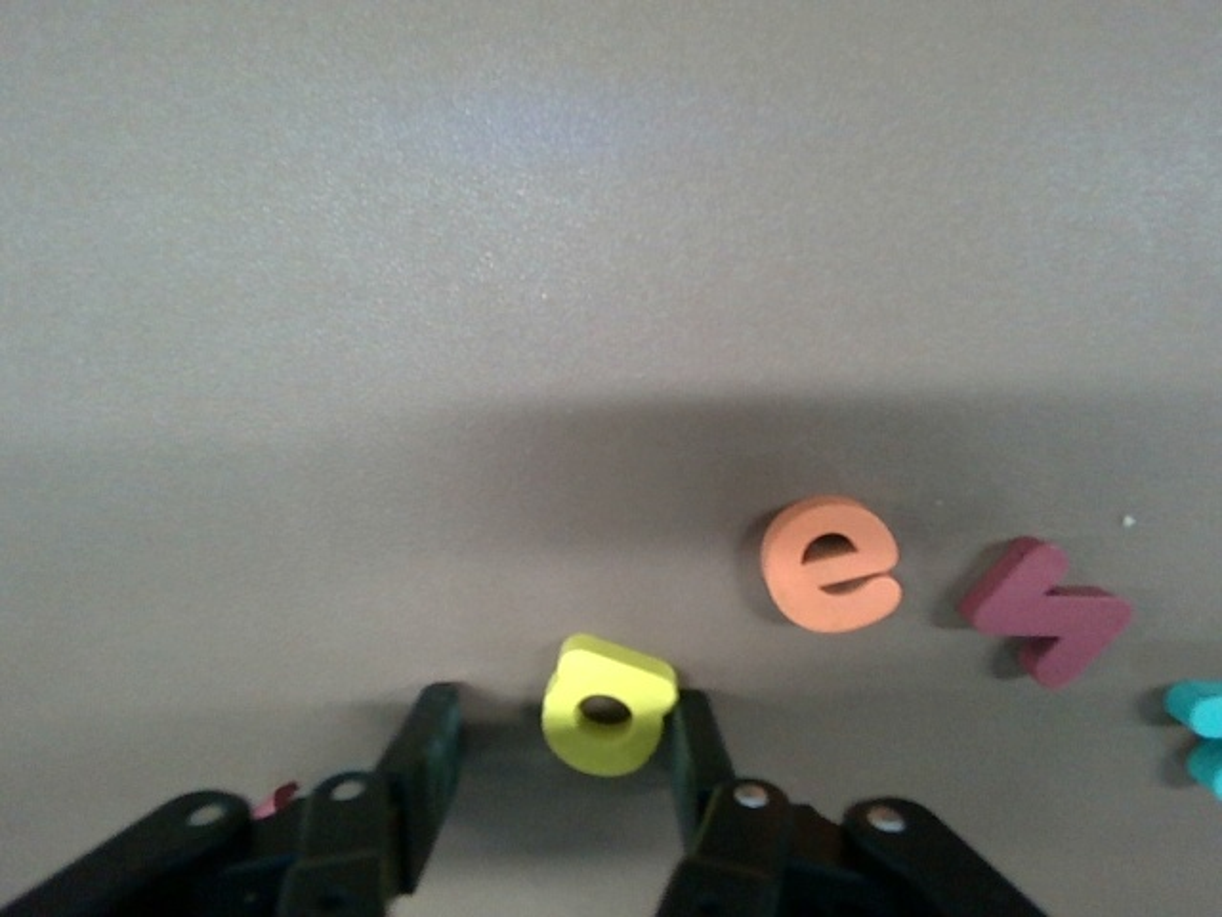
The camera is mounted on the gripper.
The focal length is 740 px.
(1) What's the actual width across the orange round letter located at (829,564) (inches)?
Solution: About 1.0 inches.
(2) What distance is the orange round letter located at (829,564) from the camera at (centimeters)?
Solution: About 14.1 centimeters.
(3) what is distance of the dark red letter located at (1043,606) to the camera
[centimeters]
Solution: About 14.0 centimeters.
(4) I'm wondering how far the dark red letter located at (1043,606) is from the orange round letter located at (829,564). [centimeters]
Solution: About 4.2 centimeters.
